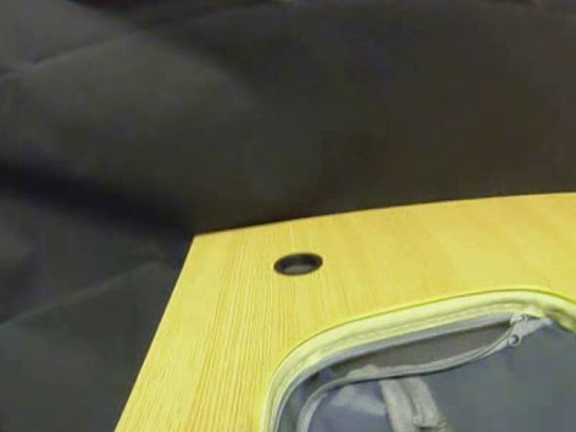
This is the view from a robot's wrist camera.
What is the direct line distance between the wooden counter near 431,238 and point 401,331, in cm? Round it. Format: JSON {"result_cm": 31}
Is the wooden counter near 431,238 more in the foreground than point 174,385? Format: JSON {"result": false}
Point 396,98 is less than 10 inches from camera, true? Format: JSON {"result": false}
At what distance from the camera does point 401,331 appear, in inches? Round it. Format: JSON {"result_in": 11}
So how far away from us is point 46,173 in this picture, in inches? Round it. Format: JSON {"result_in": 23}
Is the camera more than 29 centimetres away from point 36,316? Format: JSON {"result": true}
